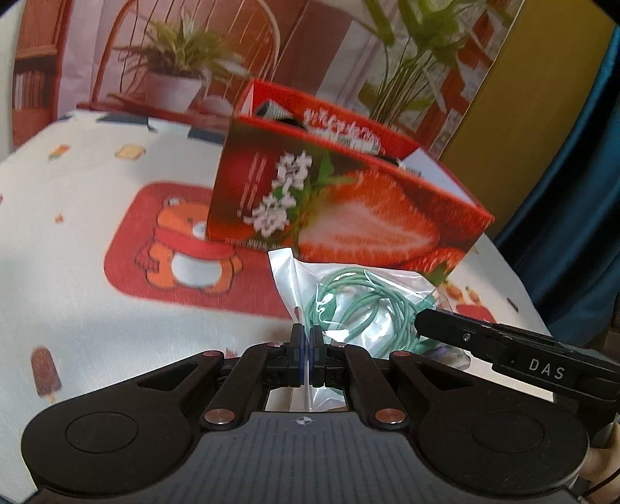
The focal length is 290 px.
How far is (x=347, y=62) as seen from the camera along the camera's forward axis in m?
0.52

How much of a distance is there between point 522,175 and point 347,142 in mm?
565

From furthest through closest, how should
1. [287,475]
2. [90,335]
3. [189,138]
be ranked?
[189,138] > [90,335] > [287,475]

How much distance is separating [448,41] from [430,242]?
0.57 metres

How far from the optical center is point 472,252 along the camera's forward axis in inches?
19.69

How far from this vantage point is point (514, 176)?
0.62 metres

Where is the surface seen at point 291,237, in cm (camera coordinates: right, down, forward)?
(-1.2, -2.2, 27.7)

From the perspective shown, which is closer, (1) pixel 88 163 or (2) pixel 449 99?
(1) pixel 88 163

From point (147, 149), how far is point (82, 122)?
0.592ft

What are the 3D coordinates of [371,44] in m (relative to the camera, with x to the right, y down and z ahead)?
(0.147, -0.476, 0.490)

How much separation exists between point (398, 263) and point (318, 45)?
19.61 inches

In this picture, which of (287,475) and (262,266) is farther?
(262,266)

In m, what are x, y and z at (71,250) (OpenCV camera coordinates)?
(-0.205, -0.009, 0.192)

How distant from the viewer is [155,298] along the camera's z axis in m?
0.20

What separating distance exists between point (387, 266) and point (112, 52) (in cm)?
70.0

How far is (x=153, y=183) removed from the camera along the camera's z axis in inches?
11.83

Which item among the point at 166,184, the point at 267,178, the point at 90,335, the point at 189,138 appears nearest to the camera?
the point at 90,335

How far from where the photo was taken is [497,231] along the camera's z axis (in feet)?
2.31

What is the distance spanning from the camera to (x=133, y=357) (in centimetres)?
16.2

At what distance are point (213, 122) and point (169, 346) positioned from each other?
1.853 feet

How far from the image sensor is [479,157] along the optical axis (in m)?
0.66

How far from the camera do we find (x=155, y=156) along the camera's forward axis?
0.34m

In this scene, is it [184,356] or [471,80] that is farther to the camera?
[471,80]
